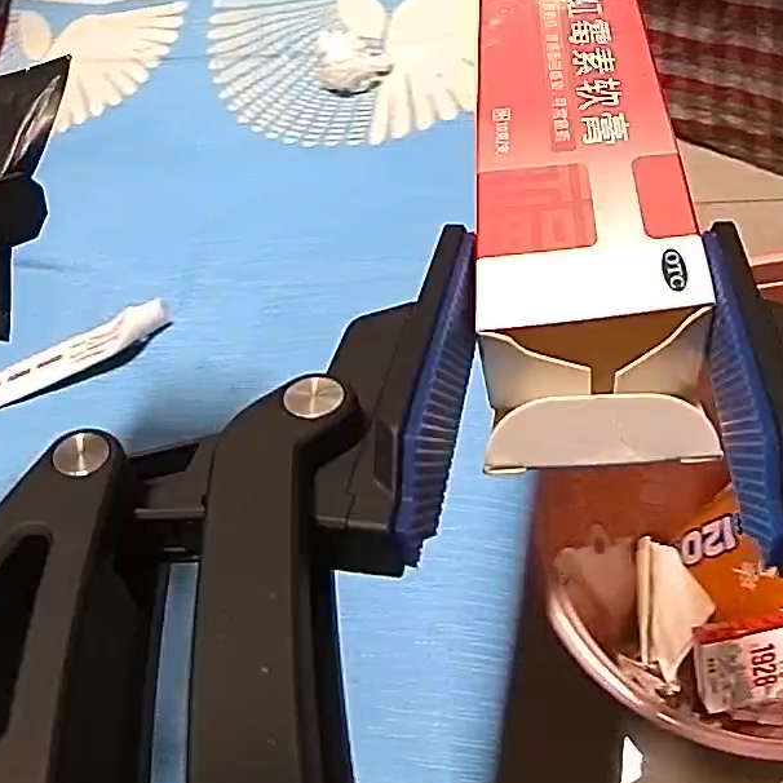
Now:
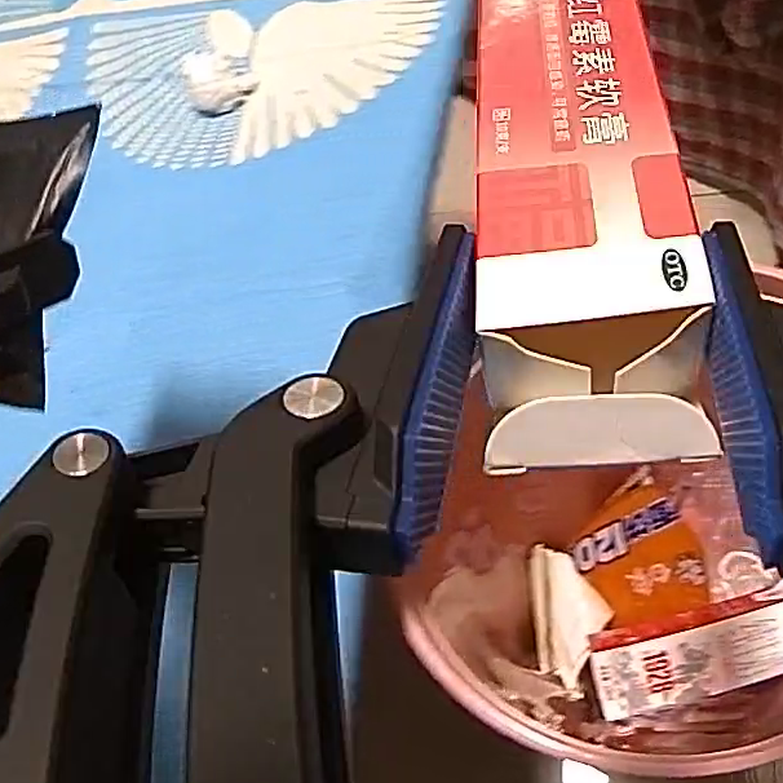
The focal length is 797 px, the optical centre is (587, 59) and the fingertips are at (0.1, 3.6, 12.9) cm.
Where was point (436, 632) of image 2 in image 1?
[575, 619]
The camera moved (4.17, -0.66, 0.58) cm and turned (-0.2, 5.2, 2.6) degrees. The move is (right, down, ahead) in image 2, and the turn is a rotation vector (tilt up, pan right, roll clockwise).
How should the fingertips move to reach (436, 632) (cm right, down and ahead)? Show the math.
Match in image 1: (575, 619)
Lens distortion: too large to triangulate
Depth by eye: about 24.7 cm
Right of the camera: about -5.9 cm
Down from the camera: about 22.3 cm
From the fingertips = (right, down, depth) - fingertips = (-5.9, 22.3, 24.7) - (0.1, 3.6, 12.9) = (-6.0, 18.7, 11.8) cm
Would the fingertips close on that exact spot? no
